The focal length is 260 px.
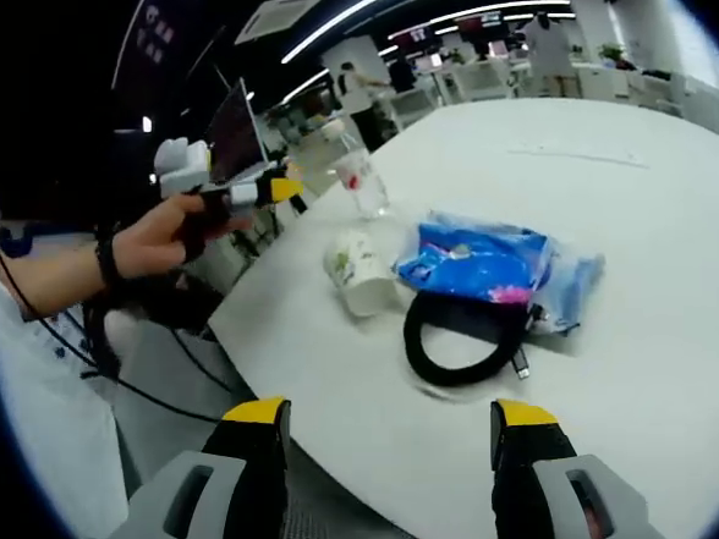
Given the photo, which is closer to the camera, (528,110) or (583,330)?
(583,330)

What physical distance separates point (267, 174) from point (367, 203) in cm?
28.2

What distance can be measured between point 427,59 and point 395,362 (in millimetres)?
3760

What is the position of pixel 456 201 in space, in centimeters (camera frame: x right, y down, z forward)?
(15.0, -10.9, 37.5)

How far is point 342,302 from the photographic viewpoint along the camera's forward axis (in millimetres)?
332

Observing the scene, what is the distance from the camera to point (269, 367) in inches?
12.18

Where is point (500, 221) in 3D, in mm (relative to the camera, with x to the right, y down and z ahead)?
(182, -64, 297)

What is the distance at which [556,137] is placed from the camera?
1.284 feet

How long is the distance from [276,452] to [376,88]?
343.0cm

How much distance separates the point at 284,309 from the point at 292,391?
0.487 feet

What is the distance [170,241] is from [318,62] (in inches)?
207.04

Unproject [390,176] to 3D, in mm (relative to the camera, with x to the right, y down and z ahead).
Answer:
(68, -213, 565)

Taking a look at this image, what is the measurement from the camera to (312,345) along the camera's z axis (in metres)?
0.30

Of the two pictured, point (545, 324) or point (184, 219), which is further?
point (184, 219)

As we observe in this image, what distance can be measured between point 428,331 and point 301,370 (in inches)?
6.00

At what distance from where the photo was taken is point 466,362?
19.7 centimetres

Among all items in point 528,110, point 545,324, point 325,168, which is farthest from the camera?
point 325,168

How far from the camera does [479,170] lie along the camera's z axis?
1.359 feet

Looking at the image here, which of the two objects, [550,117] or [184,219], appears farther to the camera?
[550,117]

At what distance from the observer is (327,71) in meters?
3.85

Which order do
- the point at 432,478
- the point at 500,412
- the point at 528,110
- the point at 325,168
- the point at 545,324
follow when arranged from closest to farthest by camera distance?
1. the point at 500,412
2. the point at 432,478
3. the point at 545,324
4. the point at 528,110
5. the point at 325,168

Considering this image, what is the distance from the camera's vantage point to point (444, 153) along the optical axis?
1.768 feet

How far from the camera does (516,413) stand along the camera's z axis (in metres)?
0.08
